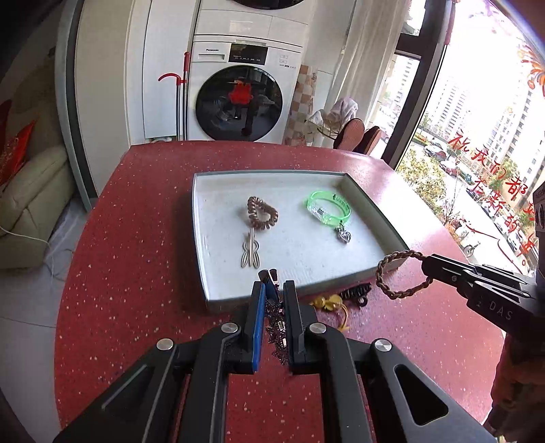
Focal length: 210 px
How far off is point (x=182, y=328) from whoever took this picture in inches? That's 7in.
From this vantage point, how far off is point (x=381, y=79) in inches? It's roughly 32in from the lens.
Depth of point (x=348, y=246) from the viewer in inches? About 12in.
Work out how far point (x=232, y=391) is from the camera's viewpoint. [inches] 6in.
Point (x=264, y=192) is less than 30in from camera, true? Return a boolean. True
